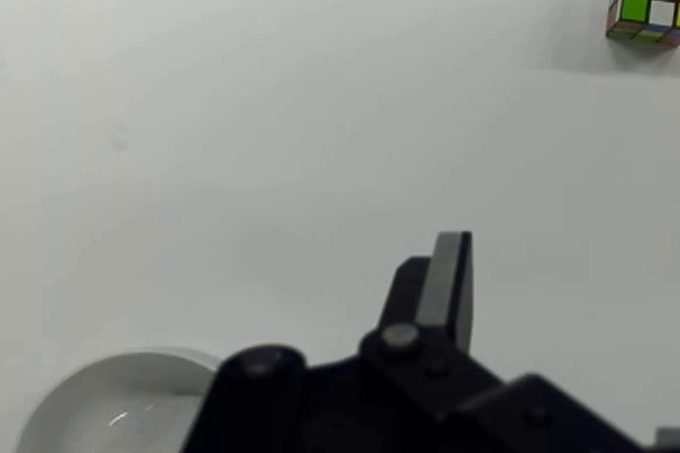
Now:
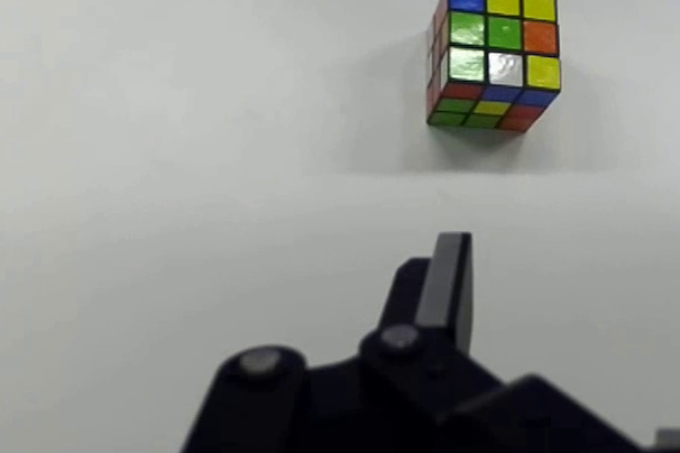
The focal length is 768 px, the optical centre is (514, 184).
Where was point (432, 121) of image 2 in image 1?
[609, 35]
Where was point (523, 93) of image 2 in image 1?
[672, 30]
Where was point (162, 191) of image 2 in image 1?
[430, 71]
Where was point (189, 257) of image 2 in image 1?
[444, 115]
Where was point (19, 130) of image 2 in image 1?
[350, 25]
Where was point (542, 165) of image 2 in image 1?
out of view
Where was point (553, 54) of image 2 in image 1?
out of view
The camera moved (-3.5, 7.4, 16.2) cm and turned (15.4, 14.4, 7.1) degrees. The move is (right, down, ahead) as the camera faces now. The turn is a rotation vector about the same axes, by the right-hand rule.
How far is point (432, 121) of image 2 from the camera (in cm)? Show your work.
Same point in image 1: (609, 35)
Lens distortion: small
Corrected for the turn = (609, 35) rotated by (-15.4, -14.4, -7.1) degrees = (408, 245)
Parallax in y = 245 - 121 = 124 px
Pixels from centre = 245 - 184 = 61 px
Depth = (focal length · move down - pixels from centre · move ahead) / parallax = (768 · 7.4 - 61 · 16.2) / 124 = (5683.2 - 988.2) / 124 = 4695 / 124 = 37.9 cm
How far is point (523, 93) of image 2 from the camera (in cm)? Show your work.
Same point in image 1: (672, 30)
Lens distortion: small
Corrected for the turn = (672, 30) rotated by (-15.4, -14.4, -7.1) degrees = (468, 234)
Parallax in y = 234 - 93 = 141 px
Pixels from centre = 234 - 184 = 50 px
Depth = (focal length · move down - pixels from centre · move ahead) / parallax = (768 · 7.4 - 50 · 16.2) / 141 = (5683.2 - 810) / 141 = 4873.2 / 141 = 34.6 cm
